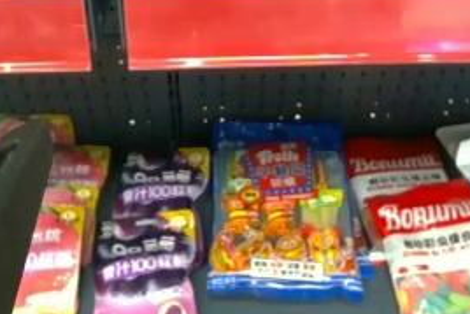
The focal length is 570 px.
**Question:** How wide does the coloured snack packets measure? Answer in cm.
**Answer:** 15.4

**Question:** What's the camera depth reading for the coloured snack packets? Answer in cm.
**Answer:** 62.4

